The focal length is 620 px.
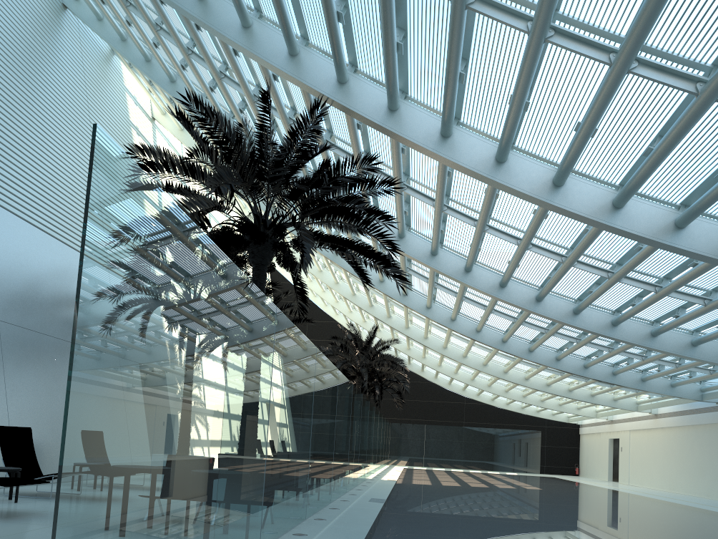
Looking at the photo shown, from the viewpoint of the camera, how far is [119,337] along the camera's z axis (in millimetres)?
3308

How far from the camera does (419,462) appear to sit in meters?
37.1

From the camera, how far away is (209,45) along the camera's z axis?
14499 mm

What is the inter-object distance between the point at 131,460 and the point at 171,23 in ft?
41.0

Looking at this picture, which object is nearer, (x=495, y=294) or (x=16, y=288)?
(x=16, y=288)

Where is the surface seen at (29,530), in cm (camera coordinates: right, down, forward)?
(-376, 293, 668)

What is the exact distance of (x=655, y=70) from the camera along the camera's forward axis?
719 centimetres

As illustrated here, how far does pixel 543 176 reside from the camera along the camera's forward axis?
10068 millimetres

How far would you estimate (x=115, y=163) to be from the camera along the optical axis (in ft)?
11.0

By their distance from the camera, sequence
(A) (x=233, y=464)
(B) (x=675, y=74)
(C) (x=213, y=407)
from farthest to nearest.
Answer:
(B) (x=675, y=74) → (A) (x=233, y=464) → (C) (x=213, y=407)

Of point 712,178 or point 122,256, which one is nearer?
point 122,256

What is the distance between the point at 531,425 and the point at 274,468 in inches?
1360

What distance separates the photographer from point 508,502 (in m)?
14.9

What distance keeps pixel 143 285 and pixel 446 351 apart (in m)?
24.8

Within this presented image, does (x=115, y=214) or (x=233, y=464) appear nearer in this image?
(x=115, y=214)

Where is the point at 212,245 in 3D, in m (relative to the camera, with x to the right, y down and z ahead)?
(-1.11, -0.17, 4.83)

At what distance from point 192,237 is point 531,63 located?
5.06 m

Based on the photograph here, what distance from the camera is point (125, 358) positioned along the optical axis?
3372mm

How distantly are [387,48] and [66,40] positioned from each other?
13.4 m

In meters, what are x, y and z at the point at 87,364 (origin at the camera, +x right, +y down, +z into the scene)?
(-1.31, 0.46, 2.98)

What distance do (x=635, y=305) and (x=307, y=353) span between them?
8.42m

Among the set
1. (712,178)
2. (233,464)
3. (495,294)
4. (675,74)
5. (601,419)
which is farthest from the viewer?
(601,419)

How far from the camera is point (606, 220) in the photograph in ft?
32.1
